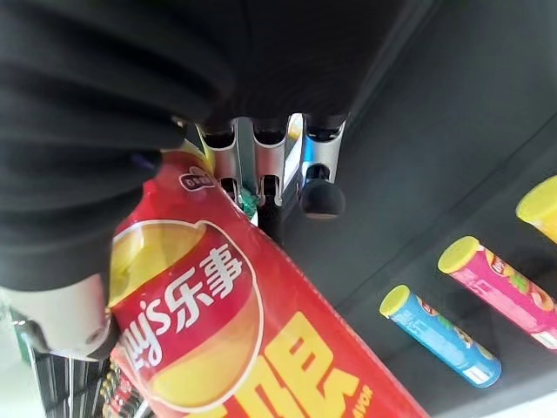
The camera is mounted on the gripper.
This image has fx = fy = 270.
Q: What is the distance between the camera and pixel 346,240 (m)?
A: 0.674 meters
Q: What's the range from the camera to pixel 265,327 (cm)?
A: 7.8 centimeters
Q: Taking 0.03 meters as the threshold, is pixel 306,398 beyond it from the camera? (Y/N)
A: Y
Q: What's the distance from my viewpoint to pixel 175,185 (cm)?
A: 9.9 centimeters
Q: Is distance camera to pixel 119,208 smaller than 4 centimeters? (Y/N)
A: N
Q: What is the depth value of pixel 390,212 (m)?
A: 0.588 meters
